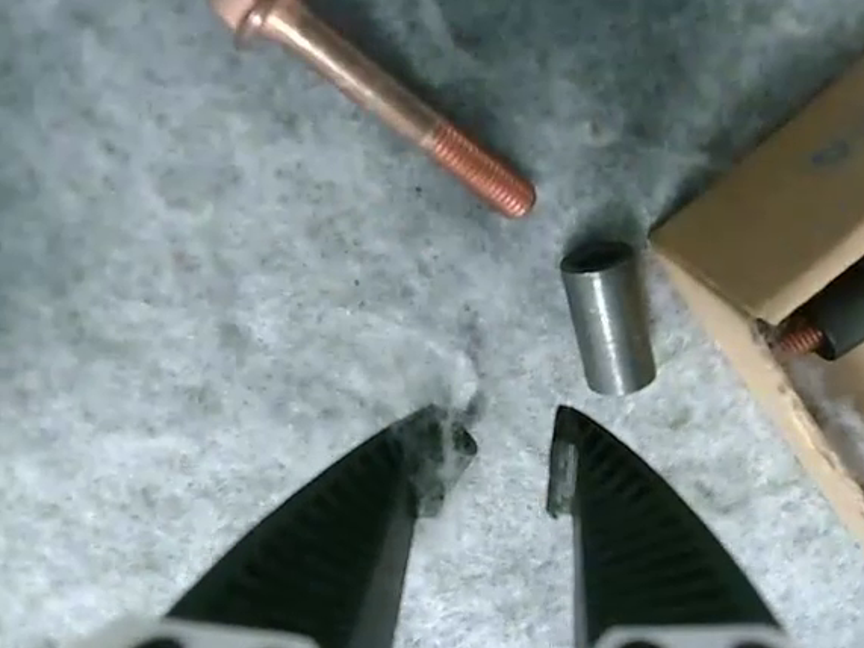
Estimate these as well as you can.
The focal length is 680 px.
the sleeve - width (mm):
18
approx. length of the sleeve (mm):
39
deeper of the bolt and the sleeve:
sleeve
